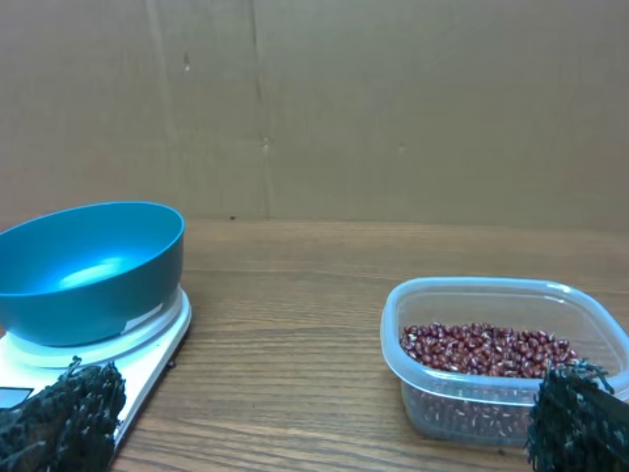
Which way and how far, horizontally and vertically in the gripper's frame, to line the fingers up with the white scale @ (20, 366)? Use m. left: 0.250; down: 0.164
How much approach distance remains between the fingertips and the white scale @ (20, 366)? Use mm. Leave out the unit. 187
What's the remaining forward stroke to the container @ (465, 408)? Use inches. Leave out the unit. 4.6
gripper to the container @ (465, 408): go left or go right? right
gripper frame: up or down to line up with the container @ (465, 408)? down
